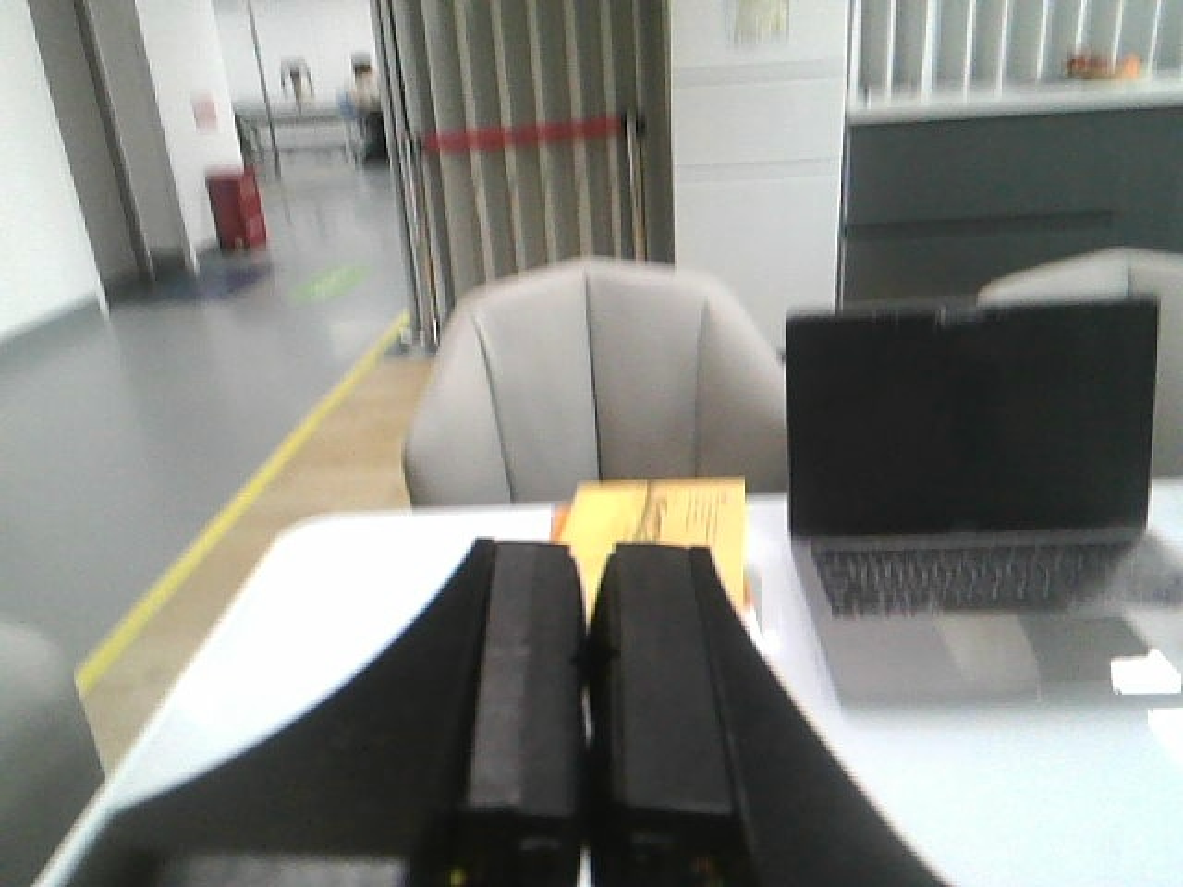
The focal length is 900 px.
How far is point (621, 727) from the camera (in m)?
0.079
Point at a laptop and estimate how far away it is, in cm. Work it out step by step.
Pixel: (975, 553)
Endpoints: (975, 306), (992, 696)
Apparent size = √((992 - 975)² + (696 - 306)²) = 390 px
Actual size ≈ 30.8 cm
Depth = focal length × actual size / apparent size = 900 × 30.8 / 390 = 71.1 cm
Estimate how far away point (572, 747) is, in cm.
7.9
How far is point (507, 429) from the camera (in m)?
1.134
